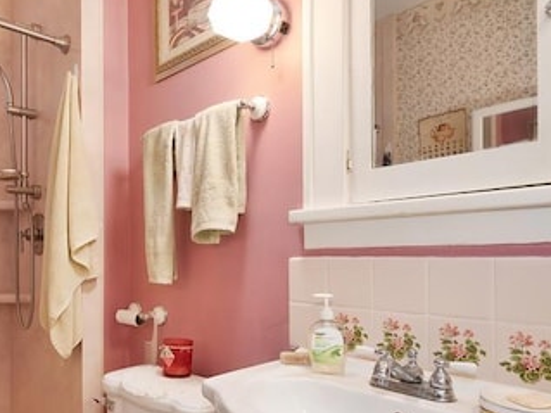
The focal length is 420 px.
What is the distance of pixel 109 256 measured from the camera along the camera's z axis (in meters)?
1.41

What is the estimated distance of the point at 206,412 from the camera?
91 centimetres

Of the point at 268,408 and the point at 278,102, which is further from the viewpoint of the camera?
the point at 278,102

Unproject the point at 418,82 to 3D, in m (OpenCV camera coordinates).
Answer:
(0.28, -0.25, 1.02)

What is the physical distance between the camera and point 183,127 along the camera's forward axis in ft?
4.04

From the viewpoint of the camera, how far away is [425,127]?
39.0 inches

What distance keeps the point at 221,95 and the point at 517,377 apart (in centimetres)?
97

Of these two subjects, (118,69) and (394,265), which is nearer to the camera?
(394,265)

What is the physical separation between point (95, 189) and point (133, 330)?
0.53 m

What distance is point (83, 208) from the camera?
1251mm

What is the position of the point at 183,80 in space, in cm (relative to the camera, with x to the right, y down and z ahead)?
(-31, -39, 138)

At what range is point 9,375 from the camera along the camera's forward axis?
1707 millimetres

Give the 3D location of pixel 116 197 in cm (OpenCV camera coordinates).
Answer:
(-59, -3, 147)

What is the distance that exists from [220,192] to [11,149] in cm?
120

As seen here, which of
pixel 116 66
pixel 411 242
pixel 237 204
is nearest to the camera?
pixel 411 242

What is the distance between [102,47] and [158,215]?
701mm

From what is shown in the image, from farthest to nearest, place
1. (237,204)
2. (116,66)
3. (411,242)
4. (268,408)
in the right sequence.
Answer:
(116,66) > (237,204) > (411,242) > (268,408)

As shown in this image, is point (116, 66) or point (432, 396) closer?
point (432, 396)

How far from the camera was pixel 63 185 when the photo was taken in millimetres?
1246

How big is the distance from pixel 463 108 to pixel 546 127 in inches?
5.9

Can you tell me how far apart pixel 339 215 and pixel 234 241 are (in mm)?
341

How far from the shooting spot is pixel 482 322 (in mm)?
837

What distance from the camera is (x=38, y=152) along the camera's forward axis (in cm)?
164
